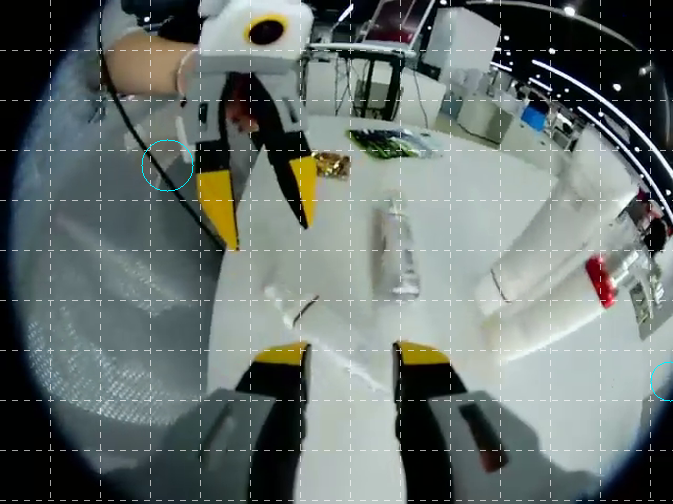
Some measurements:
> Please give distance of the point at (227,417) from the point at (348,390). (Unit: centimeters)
18.6cm
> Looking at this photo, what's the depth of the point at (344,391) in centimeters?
19.6cm
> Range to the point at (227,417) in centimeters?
4.4cm
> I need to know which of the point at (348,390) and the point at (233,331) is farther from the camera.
the point at (233,331)
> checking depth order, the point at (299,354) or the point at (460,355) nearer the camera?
the point at (299,354)
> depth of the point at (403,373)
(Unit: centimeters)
8.4cm
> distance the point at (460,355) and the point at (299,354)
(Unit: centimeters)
22.0cm
